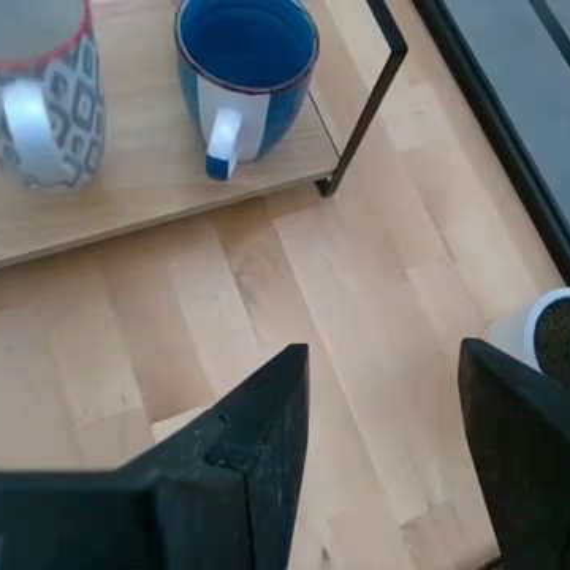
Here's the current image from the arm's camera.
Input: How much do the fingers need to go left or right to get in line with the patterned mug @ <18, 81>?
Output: From here, 6.3 inches to the left.
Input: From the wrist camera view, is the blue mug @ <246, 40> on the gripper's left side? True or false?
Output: True
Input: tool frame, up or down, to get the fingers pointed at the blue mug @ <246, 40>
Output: Move the gripper up.
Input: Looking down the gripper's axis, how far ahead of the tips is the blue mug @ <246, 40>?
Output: Approximately 11.1 inches.
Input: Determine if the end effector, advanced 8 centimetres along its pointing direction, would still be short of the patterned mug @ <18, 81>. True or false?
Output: True
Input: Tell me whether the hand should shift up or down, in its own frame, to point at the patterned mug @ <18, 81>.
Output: It's up.
